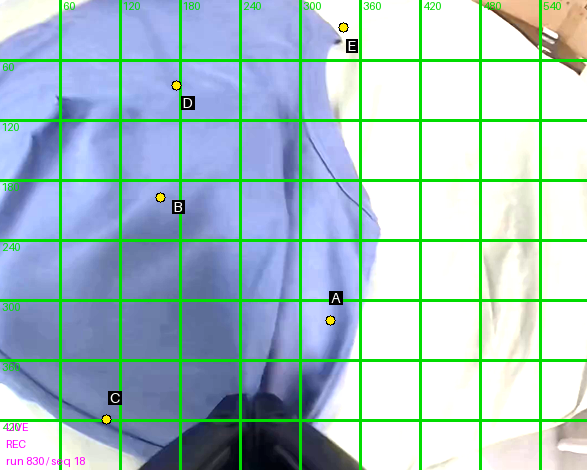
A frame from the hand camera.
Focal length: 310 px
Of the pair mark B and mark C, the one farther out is mark B.
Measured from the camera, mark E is 26 centimeters away.
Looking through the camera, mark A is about 13 centimeters away.
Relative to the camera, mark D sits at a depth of 19 centimeters.
